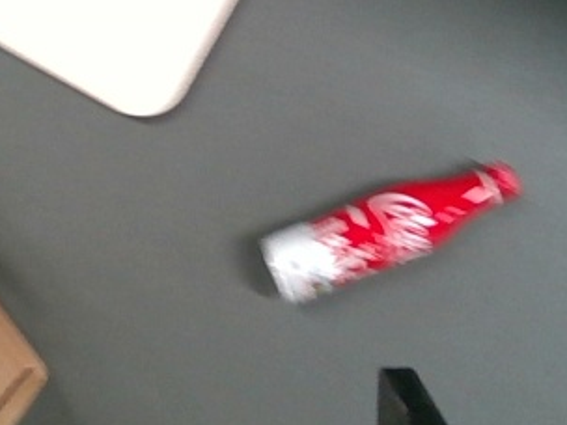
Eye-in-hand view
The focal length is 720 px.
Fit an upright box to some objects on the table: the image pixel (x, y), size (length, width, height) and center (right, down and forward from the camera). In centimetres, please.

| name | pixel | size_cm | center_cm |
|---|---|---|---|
| red coca-cola bottle | [401, 222] | [19.6, 5.3, 4.8] | [8.1, 0.8, 55.7] |

